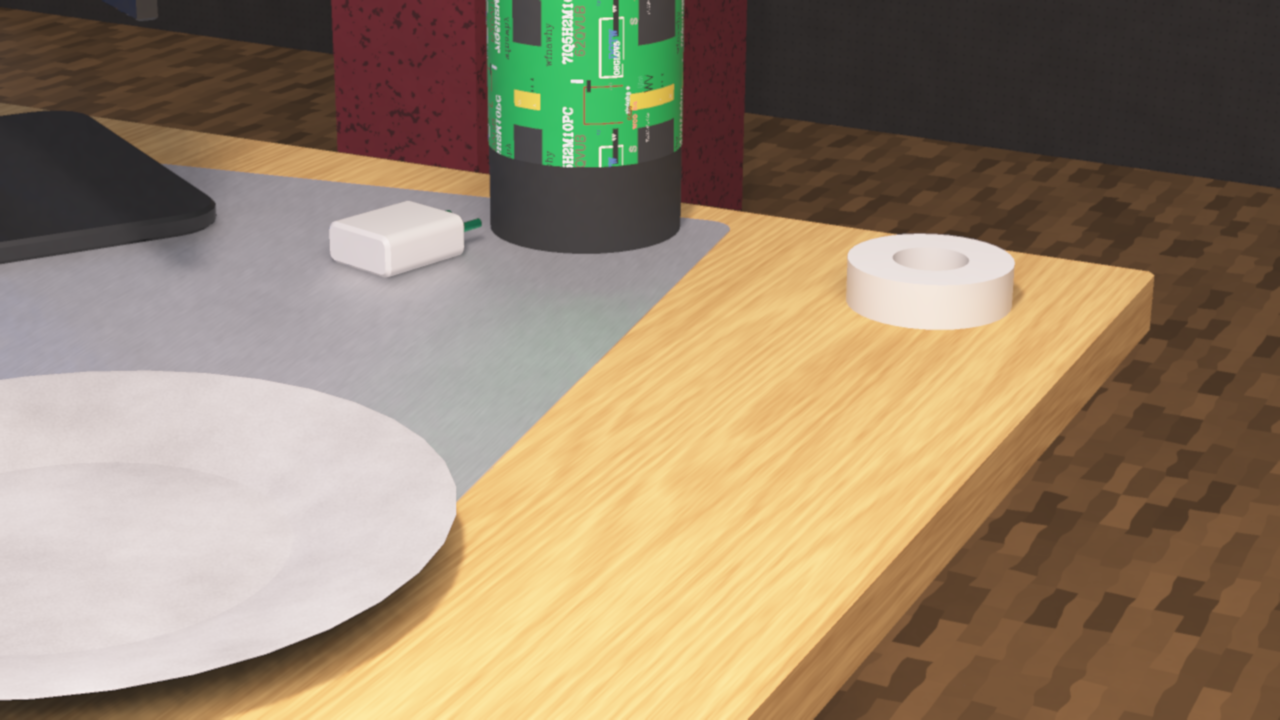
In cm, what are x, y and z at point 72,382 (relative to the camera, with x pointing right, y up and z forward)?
(-20.3, -0.8, 83.1)

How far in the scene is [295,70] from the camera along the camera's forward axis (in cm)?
423.2

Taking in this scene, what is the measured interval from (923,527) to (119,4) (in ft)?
1.178

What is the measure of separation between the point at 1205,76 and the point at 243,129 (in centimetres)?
155.1

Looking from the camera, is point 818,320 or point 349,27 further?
point 349,27

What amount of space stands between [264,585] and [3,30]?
4049 millimetres

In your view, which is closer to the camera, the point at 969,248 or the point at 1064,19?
the point at 969,248

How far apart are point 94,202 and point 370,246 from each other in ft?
0.504

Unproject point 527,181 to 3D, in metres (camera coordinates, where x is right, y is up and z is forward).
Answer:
(-0.050, 0.079, 1.027)

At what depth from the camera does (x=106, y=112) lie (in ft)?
12.914

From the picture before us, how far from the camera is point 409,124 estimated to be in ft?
8.405

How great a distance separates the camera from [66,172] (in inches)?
43.76

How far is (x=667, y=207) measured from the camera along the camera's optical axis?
3.428 feet

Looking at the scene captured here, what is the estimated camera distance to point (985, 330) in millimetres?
942

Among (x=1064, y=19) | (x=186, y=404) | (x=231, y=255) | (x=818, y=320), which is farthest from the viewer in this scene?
(x=1064, y=19)

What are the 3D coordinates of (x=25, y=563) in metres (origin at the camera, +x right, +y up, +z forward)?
(-0.191, -0.063, 0.720)

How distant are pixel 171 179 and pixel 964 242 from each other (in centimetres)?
38.0

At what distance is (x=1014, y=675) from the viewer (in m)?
2.077

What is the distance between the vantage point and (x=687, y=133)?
119.21 inches

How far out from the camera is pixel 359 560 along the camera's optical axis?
704mm

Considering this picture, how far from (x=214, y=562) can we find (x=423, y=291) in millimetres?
278

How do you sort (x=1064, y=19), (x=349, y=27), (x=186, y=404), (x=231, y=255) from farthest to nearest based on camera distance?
(x=1064, y=19)
(x=349, y=27)
(x=231, y=255)
(x=186, y=404)

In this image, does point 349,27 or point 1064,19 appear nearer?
point 349,27
